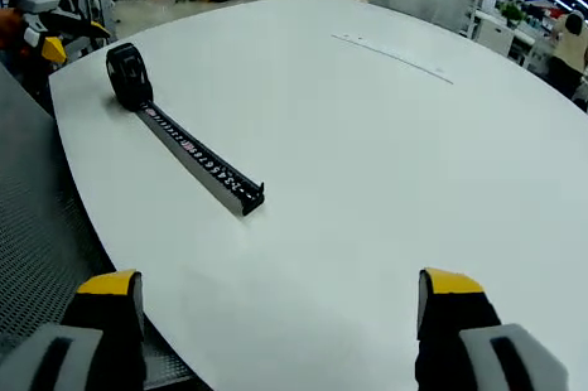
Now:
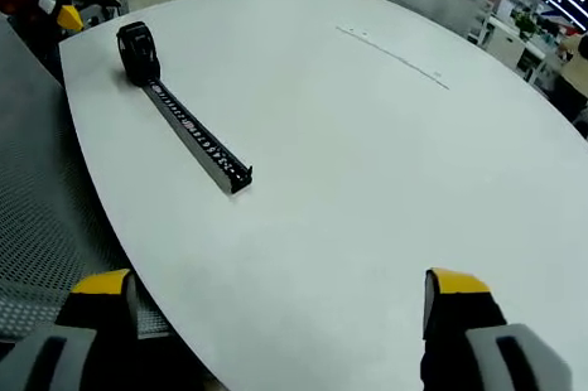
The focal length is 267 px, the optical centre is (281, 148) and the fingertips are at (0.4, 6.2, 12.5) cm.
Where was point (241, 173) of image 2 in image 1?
[251, 192]
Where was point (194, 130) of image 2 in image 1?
[195, 151]
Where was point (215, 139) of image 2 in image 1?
[218, 158]
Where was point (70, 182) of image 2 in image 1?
[70, 223]
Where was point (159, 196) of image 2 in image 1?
[162, 224]
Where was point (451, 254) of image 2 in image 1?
[468, 249]
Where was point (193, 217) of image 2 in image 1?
[202, 245]
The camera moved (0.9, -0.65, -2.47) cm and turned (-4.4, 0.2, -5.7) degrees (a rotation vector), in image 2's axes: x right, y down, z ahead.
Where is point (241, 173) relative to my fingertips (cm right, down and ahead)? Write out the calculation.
Match in image 1: (251, 192)
Lens distortion: small
With the camera's turn undone = (251, 192) rotated by (4.4, -0.2, 5.7) degrees = (247, 168)
Disparity in x = 247 − 241 = 6 px, too small to triangulate
Estimated depth ≈ 25.1 cm
Right of the camera = (x − centre x) × depth / focal length = (241 − 281) × 25.1 / 267 = -3.8 cm
Down from the camera = (y − centre y) × depth / focal length = (173 − 148) × 25.1 / 267 = 2.4 cm
Offset = (right, down, depth) − fingertips = (-3.8, 2.4, 25.1) − (0.4, 6.2, 12.5) = (-4.2, -3.8, 12.6) cm
Between the fingers? no
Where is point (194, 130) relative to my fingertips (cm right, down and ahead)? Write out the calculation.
Match in image 1: (195, 151)
Lens distortion: small
With the camera's turn undone = (195, 151) rotated by (4.4, -0.2, 5.7) degrees = (195, 122)
Disparity in y = 122 − 130 = -8 px, too small to triangulate
Estimated depth ≈ 28.6 cm
Right of the camera ≈ -9.7 cm
Down from the camera ≈ -2.0 cm
Offset = (right, down, depth) − fingertips = (-9.7, -2.0, 28.6) − (0.4, 6.2, 12.5) = (-10.1, -8.2, 16.1) cm
Between the fingers? no
